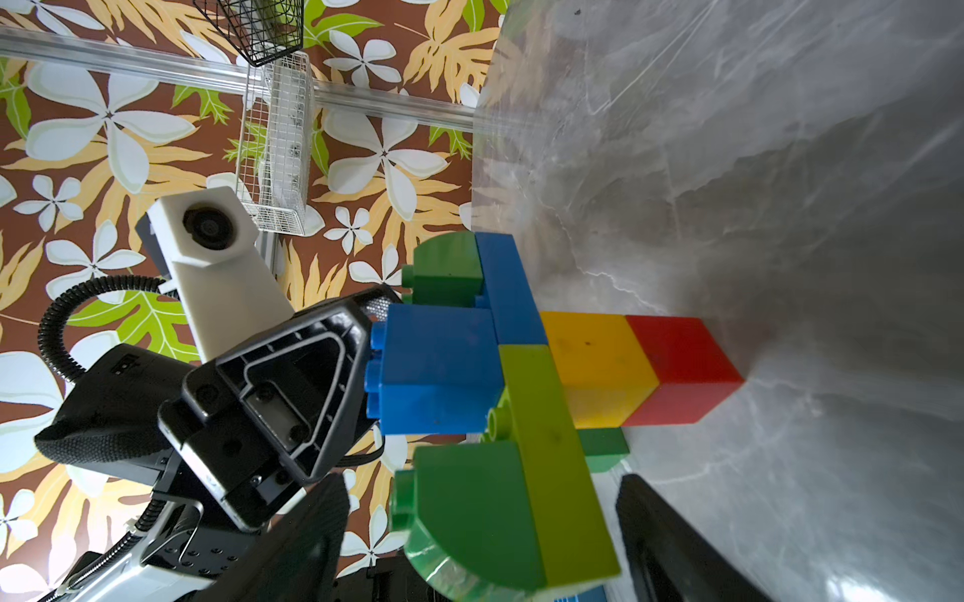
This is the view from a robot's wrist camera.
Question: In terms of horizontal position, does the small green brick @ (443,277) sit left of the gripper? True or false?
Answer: true

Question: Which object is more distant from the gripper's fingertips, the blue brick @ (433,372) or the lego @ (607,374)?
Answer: the lego

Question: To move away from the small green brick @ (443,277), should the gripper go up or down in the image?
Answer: down

